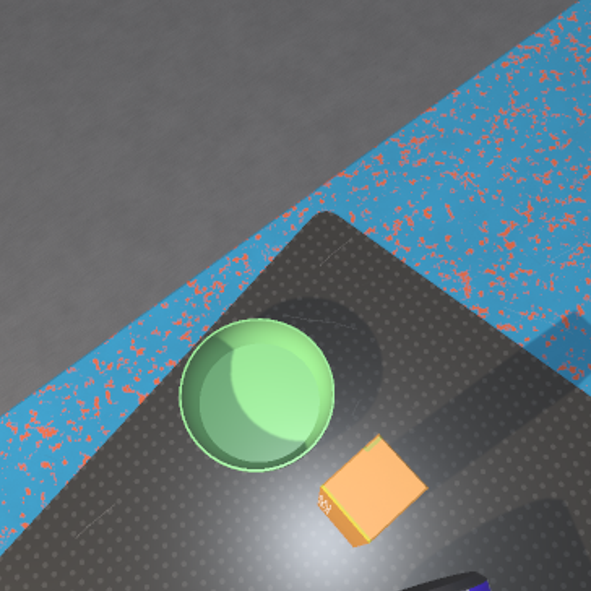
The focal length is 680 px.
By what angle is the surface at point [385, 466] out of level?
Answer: 0°
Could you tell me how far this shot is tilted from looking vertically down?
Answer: 21°
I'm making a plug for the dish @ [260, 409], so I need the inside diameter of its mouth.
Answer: 9.4 cm
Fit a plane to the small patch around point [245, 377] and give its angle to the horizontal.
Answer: 0°
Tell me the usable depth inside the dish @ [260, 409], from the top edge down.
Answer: 2.6 cm
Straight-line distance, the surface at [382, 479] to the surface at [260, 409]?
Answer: 14.4 cm
